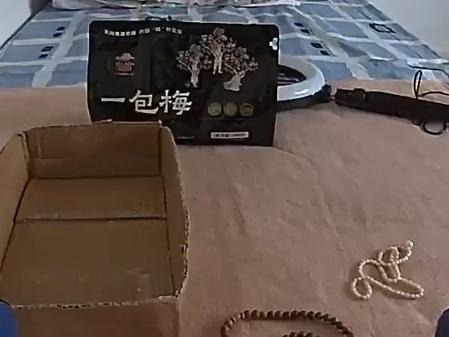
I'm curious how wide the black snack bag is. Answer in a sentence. I'd put it at 14.9 centimetres.
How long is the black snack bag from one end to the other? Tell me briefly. Best guess, 23.3 centimetres.
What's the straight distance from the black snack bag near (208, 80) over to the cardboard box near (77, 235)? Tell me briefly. 25.6 centimetres
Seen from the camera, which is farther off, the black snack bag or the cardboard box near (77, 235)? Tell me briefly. Probably the black snack bag.
